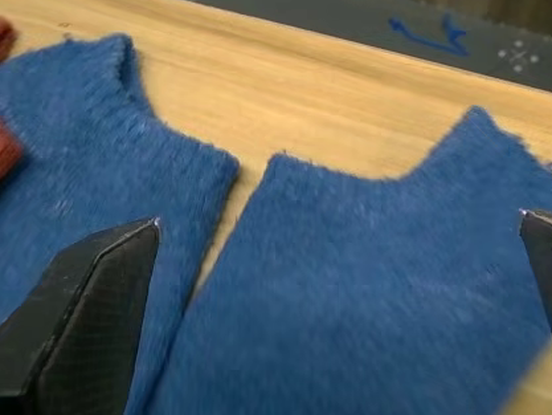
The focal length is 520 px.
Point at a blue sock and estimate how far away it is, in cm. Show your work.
Pixel: (363, 330)
Endpoints: (219, 259), (497, 413)
Apparent span = √((497 - 219)² + (413 - 259)²) = 318 px
Real span ≈ 8.4 cm
Distance = focal length × real span / apparent span = 520 × 8.4 / 318 = 13.7 cm
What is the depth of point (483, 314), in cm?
13.9
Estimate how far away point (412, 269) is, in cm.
14.6
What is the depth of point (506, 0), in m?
0.977
